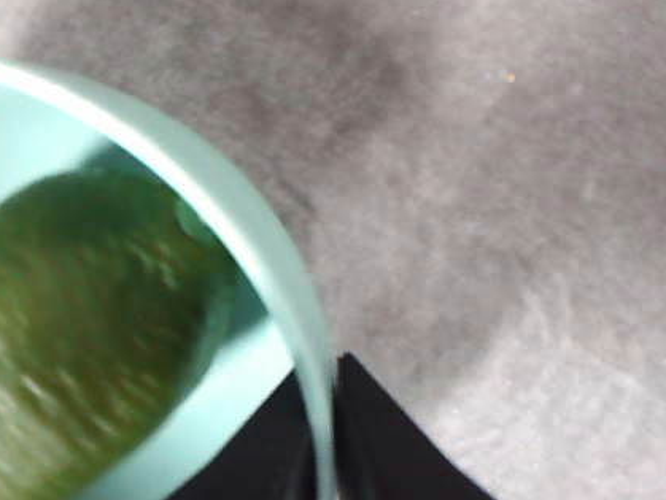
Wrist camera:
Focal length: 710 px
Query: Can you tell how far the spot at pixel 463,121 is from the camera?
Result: about 14 cm
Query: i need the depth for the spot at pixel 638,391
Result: about 15 cm
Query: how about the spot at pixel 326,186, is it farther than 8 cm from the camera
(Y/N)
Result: Y
